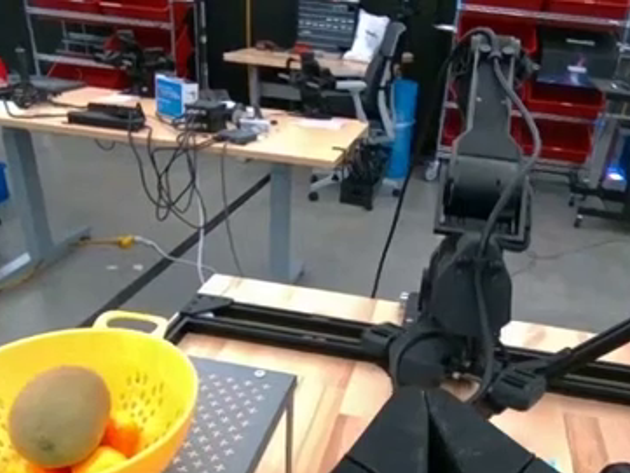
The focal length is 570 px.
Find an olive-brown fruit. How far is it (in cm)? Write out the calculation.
Location: (63, 404)
Endpoints: (59, 367), (59, 466)
Size in the image = 466 − 367 = 99 px
True size ≈ 5.8 cm
Depth = focal length × true size ÷ size in the image = 570 × 5.8 ÷ 99 = 33.4 cm
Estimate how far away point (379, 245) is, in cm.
326.6
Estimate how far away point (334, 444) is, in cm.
63.8
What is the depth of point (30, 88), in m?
2.268
